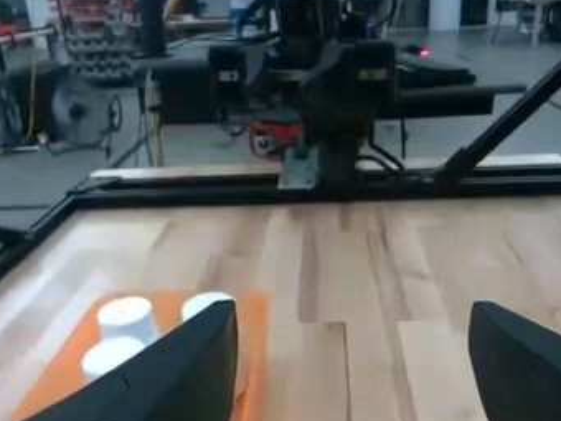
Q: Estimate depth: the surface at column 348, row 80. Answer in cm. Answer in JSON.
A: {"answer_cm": 52}
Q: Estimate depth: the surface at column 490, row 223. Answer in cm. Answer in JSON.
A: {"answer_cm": 68}
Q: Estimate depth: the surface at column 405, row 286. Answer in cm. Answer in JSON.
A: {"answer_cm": 55}
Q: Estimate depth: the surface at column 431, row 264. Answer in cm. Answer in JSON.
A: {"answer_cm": 59}
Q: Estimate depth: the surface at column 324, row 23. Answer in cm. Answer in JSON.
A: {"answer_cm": 53}
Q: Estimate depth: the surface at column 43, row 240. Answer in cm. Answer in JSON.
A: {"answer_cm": 70}
